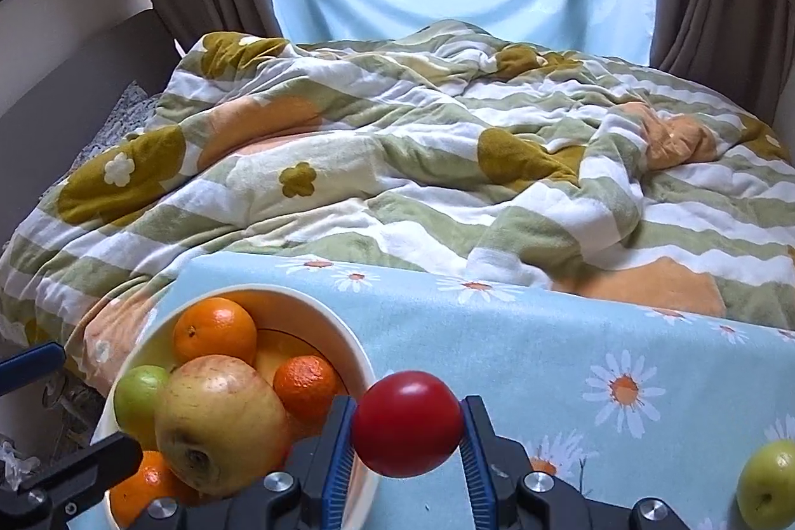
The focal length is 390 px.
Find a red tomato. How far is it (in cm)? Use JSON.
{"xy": [408, 433], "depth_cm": 9.8}
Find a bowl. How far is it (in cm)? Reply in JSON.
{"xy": [362, 366], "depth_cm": 19.8}
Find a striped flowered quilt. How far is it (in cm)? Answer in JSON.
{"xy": [404, 163], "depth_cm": 59.5}
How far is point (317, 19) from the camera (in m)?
1.113
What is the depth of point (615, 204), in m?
0.438
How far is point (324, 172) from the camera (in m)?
0.599
